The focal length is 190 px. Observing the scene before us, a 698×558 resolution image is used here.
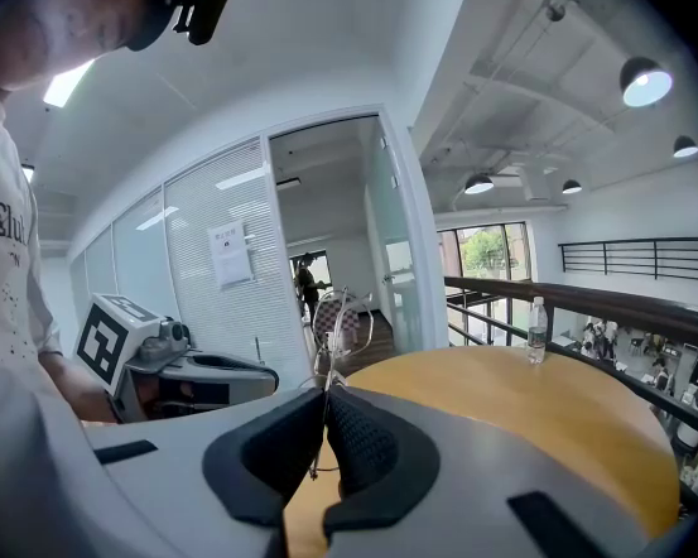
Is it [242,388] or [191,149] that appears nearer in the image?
[242,388]

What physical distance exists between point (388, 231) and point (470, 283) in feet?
2.843

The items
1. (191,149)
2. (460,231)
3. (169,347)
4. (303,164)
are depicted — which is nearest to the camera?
(169,347)

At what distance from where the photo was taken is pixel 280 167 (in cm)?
291.7

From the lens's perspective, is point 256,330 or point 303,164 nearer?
point 256,330

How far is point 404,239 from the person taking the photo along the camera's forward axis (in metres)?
1.356

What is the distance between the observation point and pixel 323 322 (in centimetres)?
282.4

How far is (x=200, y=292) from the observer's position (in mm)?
1257

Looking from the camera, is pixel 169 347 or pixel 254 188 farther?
pixel 254 188

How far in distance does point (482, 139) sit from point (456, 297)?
133.53 inches

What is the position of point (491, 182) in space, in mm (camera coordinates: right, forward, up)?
(2223, 2483, 1511)

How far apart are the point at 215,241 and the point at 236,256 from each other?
0.229m

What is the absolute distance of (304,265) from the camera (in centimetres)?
326.4

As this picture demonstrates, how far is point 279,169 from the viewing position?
296.6cm

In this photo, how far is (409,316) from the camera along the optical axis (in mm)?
1527

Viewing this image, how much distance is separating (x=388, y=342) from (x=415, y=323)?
52.65 inches

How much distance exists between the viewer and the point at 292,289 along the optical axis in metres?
1.264

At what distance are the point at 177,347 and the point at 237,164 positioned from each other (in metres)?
1.565

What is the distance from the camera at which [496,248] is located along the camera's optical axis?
14.376 feet

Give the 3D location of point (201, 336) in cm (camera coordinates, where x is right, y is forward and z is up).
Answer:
(-122.1, 127.7, -46.7)

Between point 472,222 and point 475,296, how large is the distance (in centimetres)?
173.9

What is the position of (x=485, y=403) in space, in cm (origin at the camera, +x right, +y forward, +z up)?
(37.6, 40.1, -32.5)

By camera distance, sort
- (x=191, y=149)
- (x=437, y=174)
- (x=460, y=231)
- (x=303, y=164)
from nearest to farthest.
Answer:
1. (x=191, y=149)
2. (x=303, y=164)
3. (x=437, y=174)
4. (x=460, y=231)
